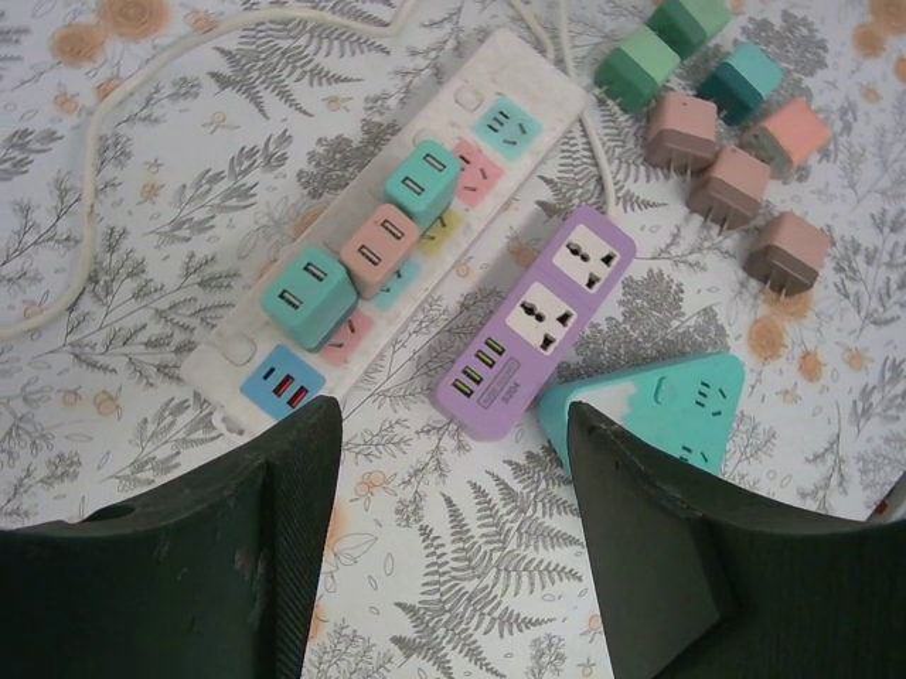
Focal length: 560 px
If the photo is flipped horizontally, on which side of the purple strip at 538,326 would the teal plug at 307,296 appear: right or left? Return JSON.

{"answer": "right"}

If the teal plug at 307,296 is to end up where the purple strip at 538,326 is now, must it go left or right in the camera view? Return JSON.

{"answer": "right"}

